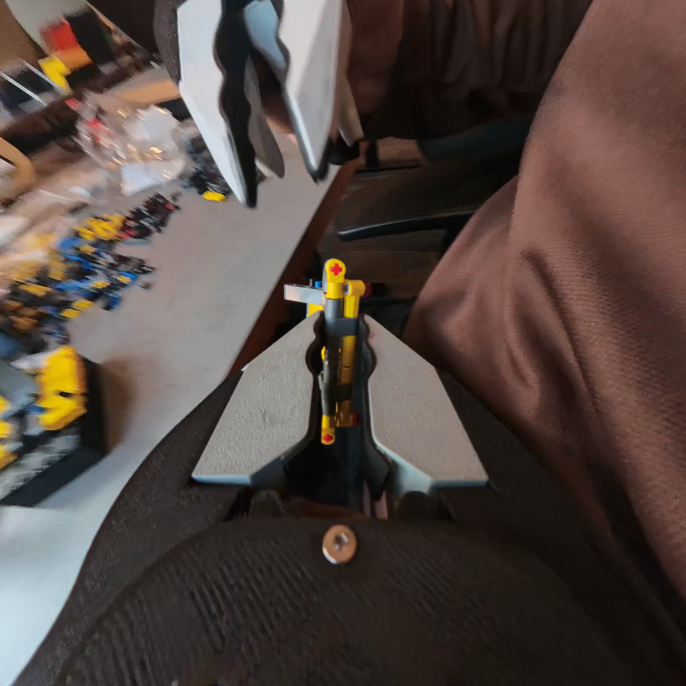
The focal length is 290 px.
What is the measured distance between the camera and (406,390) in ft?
0.286

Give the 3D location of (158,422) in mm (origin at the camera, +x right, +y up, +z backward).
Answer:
(-136, -59, -213)

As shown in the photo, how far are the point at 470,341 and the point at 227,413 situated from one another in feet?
0.323

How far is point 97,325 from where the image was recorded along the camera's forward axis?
30.1cm

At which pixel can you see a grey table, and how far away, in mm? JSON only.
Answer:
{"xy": [208, 278], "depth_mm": 305}

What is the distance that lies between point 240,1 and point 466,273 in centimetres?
16.6

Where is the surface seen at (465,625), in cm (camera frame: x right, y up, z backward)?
(1.8, -4.1, -4.1)

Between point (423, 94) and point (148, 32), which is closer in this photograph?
point (423, 94)

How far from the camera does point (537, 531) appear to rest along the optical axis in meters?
0.055

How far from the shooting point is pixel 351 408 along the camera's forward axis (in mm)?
136

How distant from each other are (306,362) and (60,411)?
0.208 m

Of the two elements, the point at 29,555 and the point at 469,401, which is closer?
the point at 469,401

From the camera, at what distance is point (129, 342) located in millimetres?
273

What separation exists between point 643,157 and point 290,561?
0.133 metres

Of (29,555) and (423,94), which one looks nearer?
(29,555)

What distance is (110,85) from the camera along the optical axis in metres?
1.689

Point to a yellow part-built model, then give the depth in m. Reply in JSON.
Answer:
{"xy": [59, 386], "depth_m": 0.210}

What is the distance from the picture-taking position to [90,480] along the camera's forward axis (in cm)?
19.8

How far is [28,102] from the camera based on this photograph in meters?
1.473
